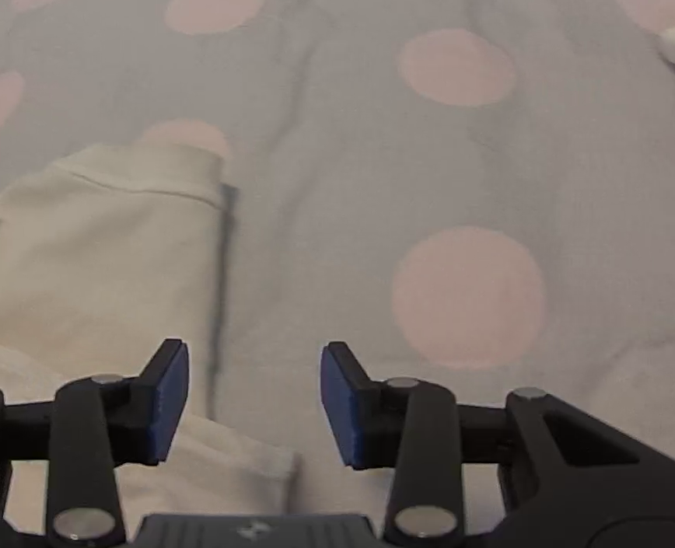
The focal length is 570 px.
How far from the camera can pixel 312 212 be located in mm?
287

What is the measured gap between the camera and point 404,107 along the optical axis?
317mm

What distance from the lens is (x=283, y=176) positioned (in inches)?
11.73

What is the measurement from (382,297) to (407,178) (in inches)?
2.66

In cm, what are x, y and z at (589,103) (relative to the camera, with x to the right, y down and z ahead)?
(15.3, -9.7, 31.4)

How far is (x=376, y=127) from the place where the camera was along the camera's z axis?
0.31 metres

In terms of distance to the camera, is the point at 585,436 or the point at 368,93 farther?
the point at 368,93

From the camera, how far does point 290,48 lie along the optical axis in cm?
34.5

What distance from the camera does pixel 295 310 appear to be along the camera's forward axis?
0.26 meters

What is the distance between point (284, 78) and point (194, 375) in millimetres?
184

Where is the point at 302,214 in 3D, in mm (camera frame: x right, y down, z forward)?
(-17, -29, 287)

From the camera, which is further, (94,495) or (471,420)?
(471,420)

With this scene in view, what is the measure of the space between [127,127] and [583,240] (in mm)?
263

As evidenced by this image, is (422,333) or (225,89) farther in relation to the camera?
(225,89)

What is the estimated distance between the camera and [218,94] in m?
0.33

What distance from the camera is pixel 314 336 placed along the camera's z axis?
25.8cm

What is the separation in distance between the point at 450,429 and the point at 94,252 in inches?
9.69
